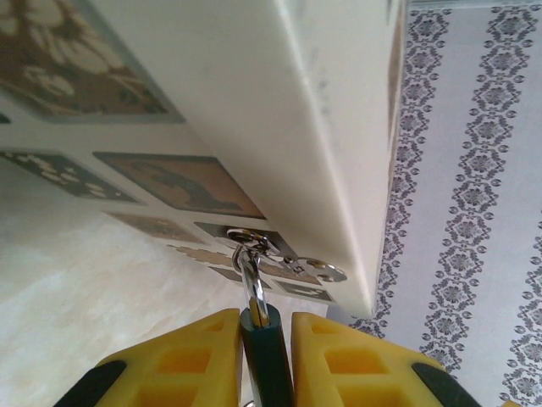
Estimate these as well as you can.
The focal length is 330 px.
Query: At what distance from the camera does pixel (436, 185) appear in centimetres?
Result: Around 61.1 cm.
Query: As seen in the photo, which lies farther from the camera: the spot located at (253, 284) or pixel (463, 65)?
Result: Pixel (463, 65).
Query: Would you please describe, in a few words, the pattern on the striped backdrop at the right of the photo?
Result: Dark ornate damask-style stripes
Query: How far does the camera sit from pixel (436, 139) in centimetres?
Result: Around 61.3 cm.
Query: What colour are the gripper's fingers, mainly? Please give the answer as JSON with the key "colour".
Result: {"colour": "yellow"}
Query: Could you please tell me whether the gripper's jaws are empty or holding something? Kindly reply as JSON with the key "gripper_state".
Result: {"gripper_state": "holding something"}
